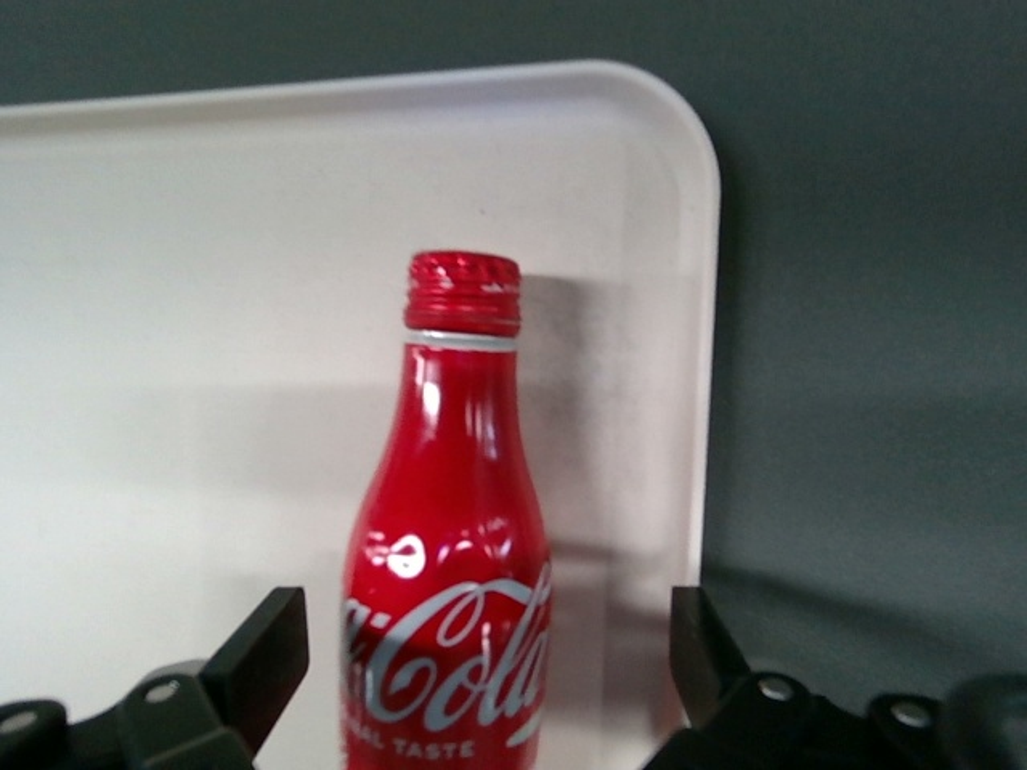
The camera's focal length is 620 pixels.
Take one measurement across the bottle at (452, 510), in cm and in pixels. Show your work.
True size ≈ 4.3 cm
Endpoints: (360, 510), (538, 510)
Size in the image = 538 − 360 = 178 px
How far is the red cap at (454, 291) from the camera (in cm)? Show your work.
True size ≈ 2.6 cm
Endpoints: (410, 287), (519, 297)
Size in the image = √((519 − 410)² + (297 − 287)²) = 109 px
Depth = focal length × true size ÷ size in the image = 620 × 2.6 ÷ 109 = 14.8 cm
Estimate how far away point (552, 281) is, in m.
0.18
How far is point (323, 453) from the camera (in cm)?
19.8
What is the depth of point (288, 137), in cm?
19.8
